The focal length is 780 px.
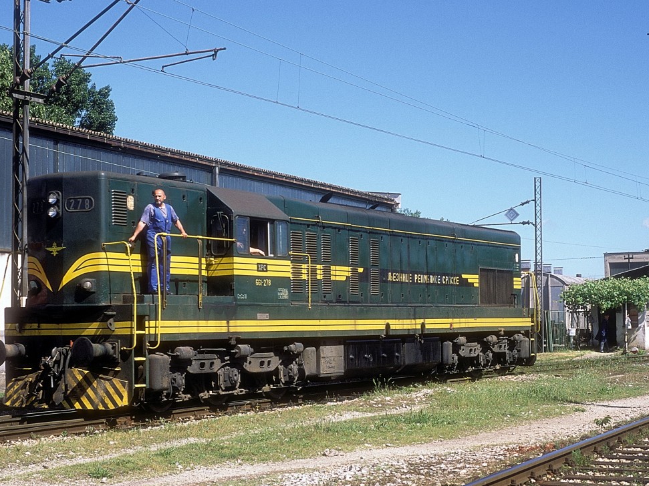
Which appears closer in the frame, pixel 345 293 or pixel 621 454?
pixel 621 454

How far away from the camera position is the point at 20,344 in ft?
37.0

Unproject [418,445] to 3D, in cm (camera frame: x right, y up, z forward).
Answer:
(116, -252, 969)

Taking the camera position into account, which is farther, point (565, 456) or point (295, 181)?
point (295, 181)

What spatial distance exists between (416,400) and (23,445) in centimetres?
698

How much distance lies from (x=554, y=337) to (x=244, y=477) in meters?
27.7

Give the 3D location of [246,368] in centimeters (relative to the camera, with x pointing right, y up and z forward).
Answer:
(-124, -199, 1237)

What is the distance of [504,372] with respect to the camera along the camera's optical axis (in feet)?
65.0

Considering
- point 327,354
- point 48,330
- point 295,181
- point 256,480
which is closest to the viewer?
point 256,480

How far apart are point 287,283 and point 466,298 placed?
6788mm

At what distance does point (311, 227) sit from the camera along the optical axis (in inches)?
562

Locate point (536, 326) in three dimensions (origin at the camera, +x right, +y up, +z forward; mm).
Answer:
(5573, -2189, 20592)

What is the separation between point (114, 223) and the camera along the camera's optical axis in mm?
11253

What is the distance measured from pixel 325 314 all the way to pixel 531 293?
8915 millimetres

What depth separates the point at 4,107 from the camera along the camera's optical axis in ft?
101

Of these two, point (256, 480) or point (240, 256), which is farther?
point (240, 256)

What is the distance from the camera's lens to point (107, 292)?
11.0 meters

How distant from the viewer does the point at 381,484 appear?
7286mm

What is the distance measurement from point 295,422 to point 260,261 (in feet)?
9.05

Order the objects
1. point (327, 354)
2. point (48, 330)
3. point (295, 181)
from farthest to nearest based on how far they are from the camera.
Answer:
point (295, 181), point (327, 354), point (48, 330)

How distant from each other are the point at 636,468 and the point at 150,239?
6952 mm

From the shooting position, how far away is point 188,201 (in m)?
12.2

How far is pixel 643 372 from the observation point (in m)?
19.9
